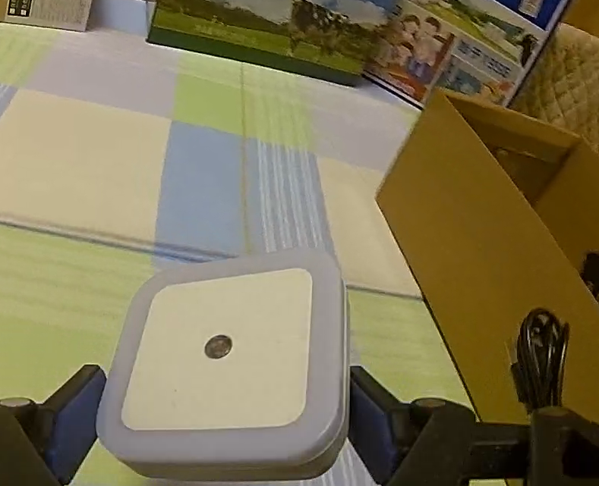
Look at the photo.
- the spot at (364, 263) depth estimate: 462 mm.
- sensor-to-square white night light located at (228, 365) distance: 129 mm.
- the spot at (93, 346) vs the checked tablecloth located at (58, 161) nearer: The spot at (93, 346).
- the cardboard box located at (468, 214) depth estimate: 413 mm.
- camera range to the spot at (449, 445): 88 mm.
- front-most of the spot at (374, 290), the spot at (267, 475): The spot at (267, 475).
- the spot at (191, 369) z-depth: 130 mm.
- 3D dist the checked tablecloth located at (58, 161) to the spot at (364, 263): 257 mm.
